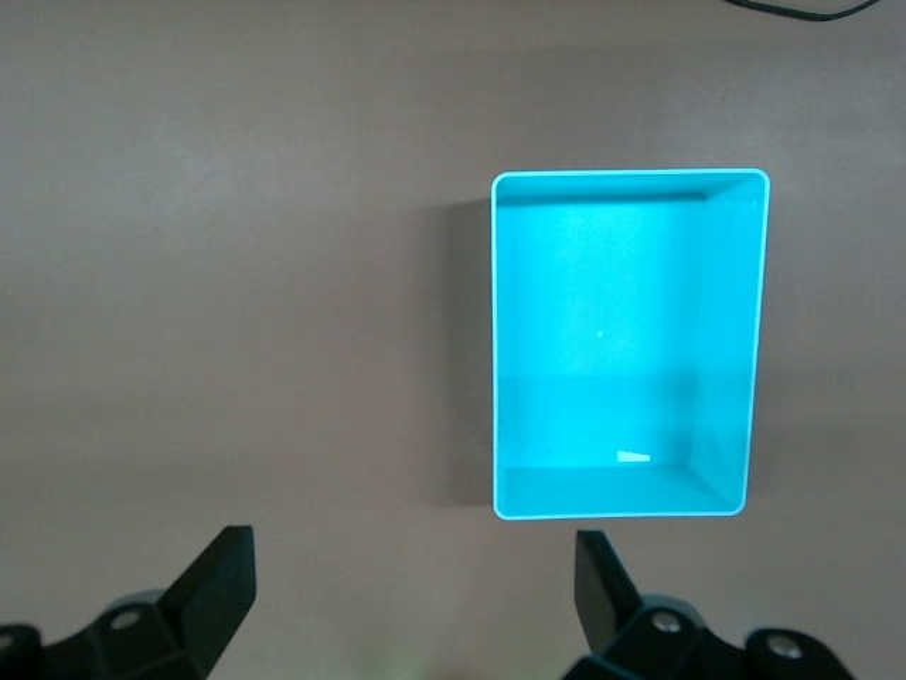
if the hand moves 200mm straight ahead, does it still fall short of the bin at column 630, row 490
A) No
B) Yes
B
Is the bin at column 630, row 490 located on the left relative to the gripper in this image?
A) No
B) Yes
A
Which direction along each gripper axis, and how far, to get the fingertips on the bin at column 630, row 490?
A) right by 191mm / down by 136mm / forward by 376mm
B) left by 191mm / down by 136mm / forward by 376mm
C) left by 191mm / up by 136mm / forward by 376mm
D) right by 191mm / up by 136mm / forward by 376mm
A
